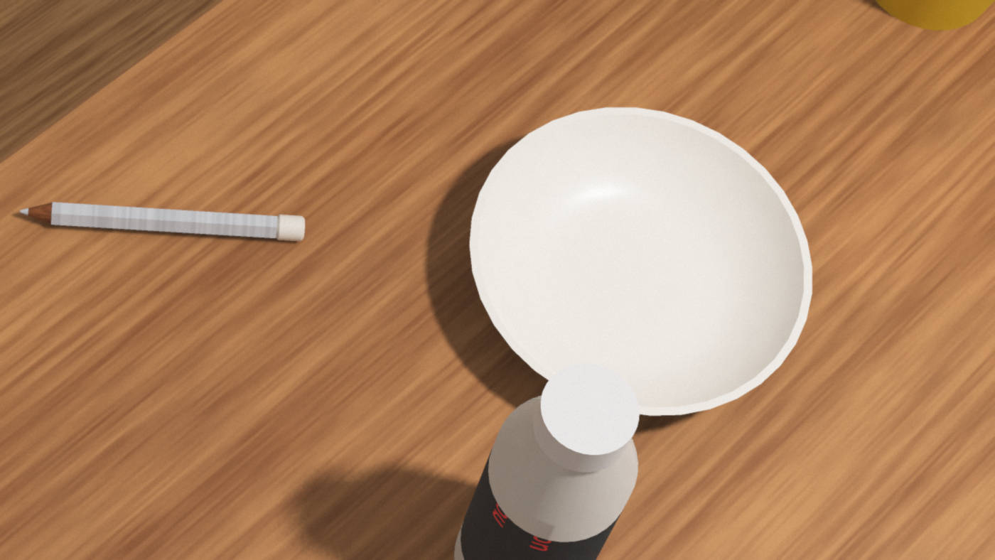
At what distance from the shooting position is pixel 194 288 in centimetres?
85.7

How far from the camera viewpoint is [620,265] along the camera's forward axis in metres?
0.885

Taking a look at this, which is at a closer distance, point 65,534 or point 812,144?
point 65,534

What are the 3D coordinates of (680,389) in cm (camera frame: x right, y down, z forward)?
(6.5, 3.9, 85.7)

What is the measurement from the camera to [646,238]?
0.892 meters

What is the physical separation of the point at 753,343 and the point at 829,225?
0.233ft

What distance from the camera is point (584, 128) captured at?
0.888 metres

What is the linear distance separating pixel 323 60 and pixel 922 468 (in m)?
0.268

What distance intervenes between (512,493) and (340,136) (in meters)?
0.203

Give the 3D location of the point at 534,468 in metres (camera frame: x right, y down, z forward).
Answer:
(0.011, 0.057, 0.735)

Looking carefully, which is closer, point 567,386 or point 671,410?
point 567,386

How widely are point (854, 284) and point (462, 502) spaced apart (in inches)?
6.97

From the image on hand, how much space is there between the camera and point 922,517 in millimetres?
861

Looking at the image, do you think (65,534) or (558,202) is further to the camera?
(558,202)

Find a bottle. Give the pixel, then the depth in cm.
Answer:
(556,472), 73.0 cm

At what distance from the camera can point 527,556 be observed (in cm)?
76.8

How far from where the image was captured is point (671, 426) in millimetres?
862

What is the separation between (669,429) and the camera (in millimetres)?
861
